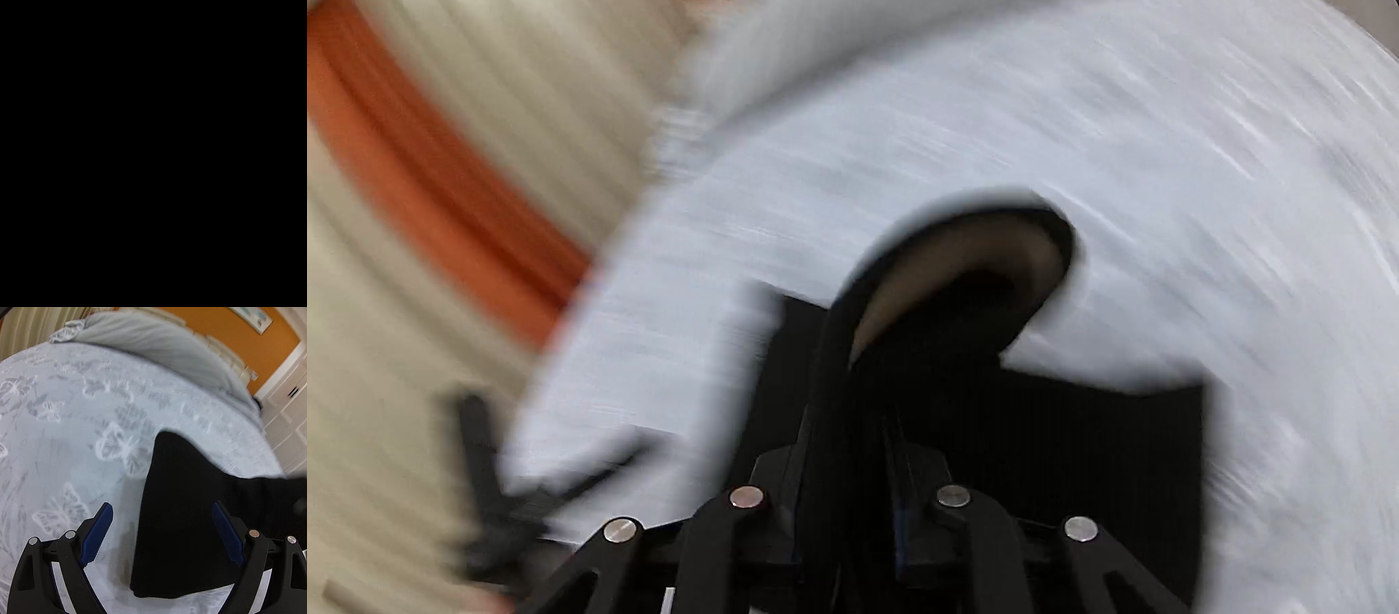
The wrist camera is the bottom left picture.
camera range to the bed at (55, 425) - 21.0 centimeters
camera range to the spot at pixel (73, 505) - 15.8 centimeters
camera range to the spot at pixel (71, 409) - 24.7 centimeters
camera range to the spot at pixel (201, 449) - 35.8 centimeters
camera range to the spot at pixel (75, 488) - 17.2 centimeters
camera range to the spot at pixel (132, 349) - 63.2 centimeters
